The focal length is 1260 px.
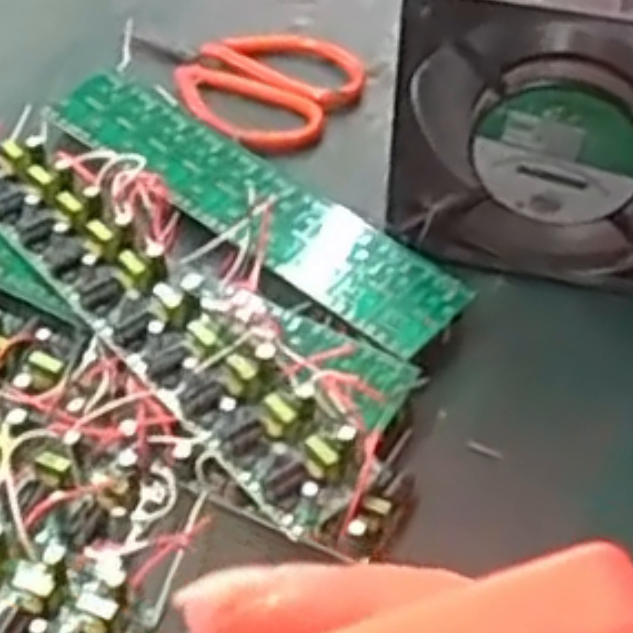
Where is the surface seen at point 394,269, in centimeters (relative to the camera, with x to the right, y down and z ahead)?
(2.9, -1.7, 45.8)

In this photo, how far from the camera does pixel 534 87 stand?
41.7 cm

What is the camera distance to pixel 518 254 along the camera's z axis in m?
0.481

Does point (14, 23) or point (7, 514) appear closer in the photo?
point (7, 514)

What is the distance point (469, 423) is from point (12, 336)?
0.538 feet

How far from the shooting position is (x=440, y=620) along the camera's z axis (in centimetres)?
14.4

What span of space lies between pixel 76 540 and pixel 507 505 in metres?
0.137

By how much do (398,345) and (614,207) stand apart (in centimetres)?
9.2

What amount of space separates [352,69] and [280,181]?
9.8 centimetres

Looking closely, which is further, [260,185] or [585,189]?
[260,185]

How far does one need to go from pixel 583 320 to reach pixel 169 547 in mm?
184

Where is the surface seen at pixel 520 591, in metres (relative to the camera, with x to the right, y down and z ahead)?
(0.024, 0.032, 0.146)

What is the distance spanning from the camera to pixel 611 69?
0.420 meters

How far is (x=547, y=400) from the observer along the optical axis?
43.9 cm

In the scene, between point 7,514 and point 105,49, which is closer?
point 7,514

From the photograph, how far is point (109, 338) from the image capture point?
0.430m

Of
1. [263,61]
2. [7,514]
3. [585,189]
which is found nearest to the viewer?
[7,514]

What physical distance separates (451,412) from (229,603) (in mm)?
265

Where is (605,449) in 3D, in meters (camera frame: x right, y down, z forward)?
(0.099, 0.045, 0.427)

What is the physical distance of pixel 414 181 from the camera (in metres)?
0.467

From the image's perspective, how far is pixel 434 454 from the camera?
1.386ft

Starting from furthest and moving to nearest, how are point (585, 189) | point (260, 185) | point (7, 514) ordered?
point (260, 185) > point (585, 189) > point (7, 514)

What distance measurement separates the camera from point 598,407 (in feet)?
1.440
